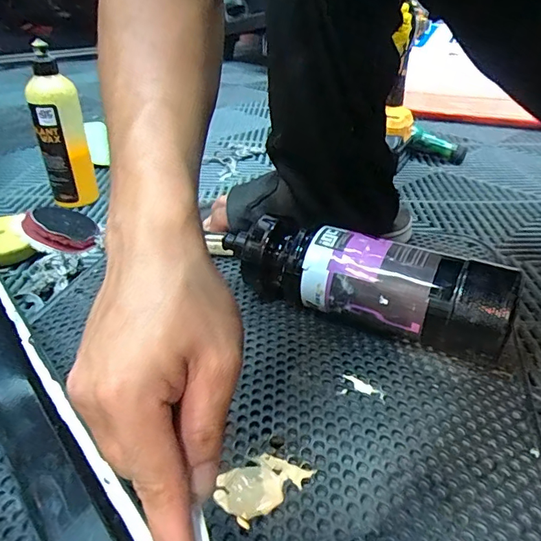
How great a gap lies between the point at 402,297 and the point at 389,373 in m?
0.06

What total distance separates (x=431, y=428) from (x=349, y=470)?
0.07 metres

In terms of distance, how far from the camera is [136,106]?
0.868 ft

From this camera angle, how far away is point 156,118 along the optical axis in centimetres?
26.2

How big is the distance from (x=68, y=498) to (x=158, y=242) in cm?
16.8

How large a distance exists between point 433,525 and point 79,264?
0.43m

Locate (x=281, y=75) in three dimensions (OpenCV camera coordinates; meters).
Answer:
(0.011, -0.195, 0.463)

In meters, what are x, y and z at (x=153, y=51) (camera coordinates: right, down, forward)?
(-0.069, -0.129, 0.273)

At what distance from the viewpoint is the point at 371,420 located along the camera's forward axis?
344 millimetres

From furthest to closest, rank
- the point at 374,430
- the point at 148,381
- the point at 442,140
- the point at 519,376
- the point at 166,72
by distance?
the point at 442,140, the point at 519,376, the point at 374,430, the point at 166,72, the point at 148,381

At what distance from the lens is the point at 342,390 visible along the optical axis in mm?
370

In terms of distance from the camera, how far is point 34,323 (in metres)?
0.44

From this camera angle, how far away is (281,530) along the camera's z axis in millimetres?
280

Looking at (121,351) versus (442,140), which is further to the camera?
(442,140)

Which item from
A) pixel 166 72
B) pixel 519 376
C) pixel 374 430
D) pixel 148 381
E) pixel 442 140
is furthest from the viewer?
pixel 442 140

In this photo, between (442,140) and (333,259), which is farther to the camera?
(442,140)

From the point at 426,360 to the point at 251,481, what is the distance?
0.599 ft

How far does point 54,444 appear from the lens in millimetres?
305

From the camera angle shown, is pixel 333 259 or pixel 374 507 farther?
pixel 333 259

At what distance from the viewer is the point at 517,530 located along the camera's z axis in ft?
0.91

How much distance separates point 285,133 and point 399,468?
1.093 feet

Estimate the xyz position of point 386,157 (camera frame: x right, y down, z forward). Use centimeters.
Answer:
(12.5, -12.2, 50.1)

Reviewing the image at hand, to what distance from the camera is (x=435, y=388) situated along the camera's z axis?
1.209ft
